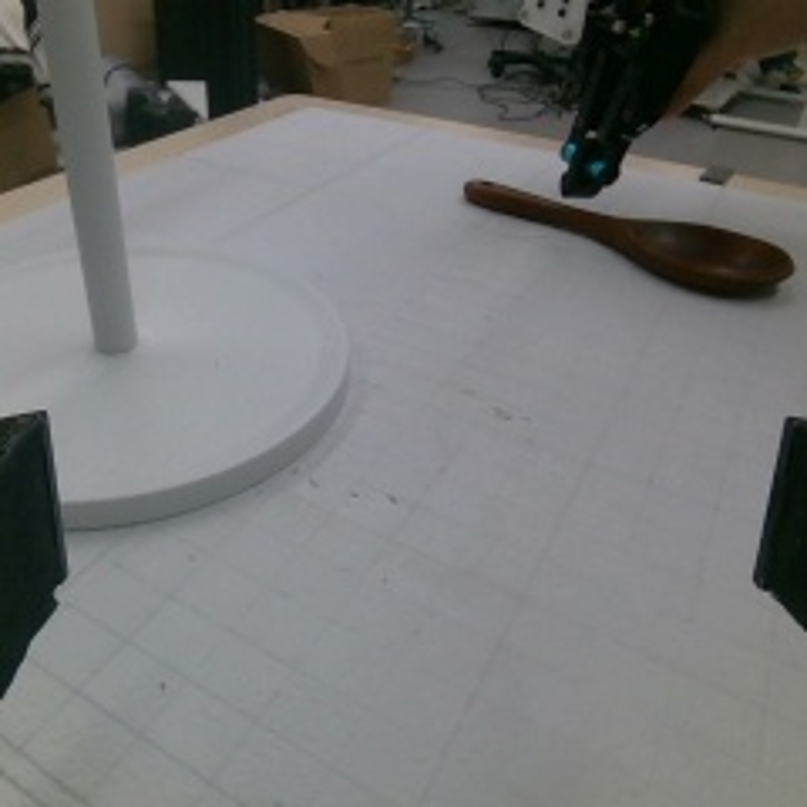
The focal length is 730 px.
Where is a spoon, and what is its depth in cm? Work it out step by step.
Position in the image: (721, 260)
Endpoints: (469, 199), (785, 278)
Size in pixels = sqrt((785 - 469)^2 + (278 - 199)^2) = 326 px
Actual size: about 20.9 cm
Depth = focal length * actual size / size in pixels = 730 * 20.9 / 326 = 46.8 cm
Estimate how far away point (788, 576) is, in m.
0.094
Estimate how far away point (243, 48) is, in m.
2.041
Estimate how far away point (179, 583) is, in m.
0.234
